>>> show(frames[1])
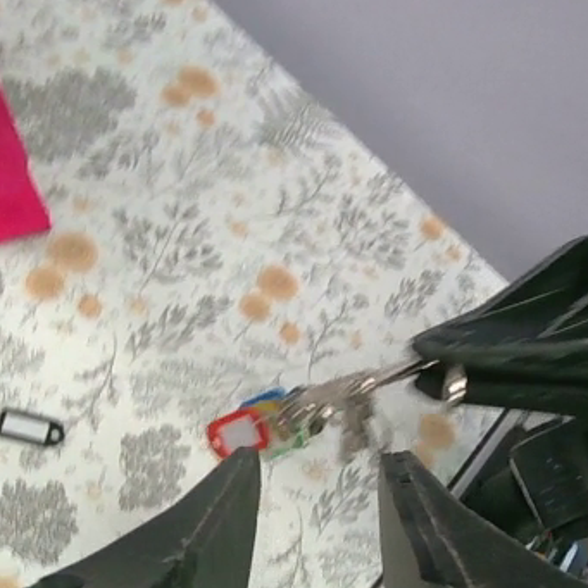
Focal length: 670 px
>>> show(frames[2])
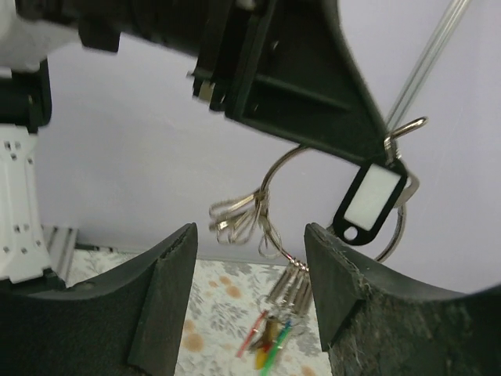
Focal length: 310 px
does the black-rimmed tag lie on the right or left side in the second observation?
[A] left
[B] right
[B] right

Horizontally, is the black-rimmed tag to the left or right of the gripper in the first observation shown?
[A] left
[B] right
[A] left

